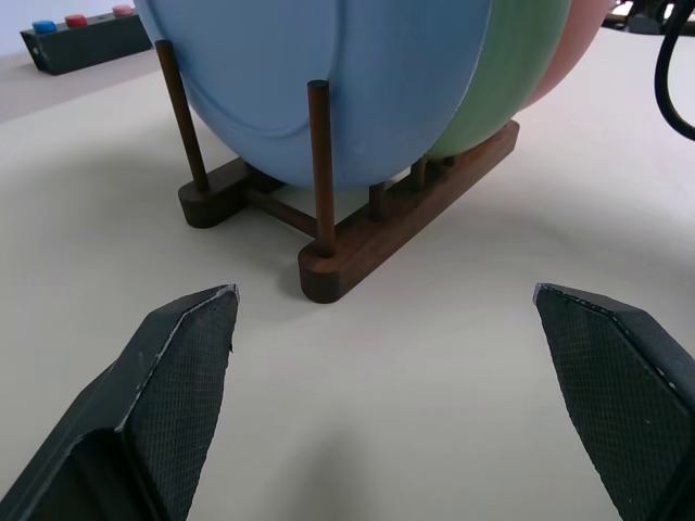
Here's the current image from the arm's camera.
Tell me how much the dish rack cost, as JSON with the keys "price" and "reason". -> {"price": null, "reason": "The photo can't show what it cost."}
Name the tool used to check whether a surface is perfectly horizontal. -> A spirit level.
Find the distance between the rack at <401, 216> and the camera. Use centimetres. -> 23.9 cm.
Report the depth value at the surface at <169, 230>. Use centimetres. -> 25.7 cm.
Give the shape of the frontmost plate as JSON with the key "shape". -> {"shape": "round"}
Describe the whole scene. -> A dark brown wooden rack stands on a white surface, holding blue, green and pink plates upright. Two black gripper fingers with textured pads reach in from the lower corners. In the background are a dark box with blue, red and pink buttons on top and part of a black cable.
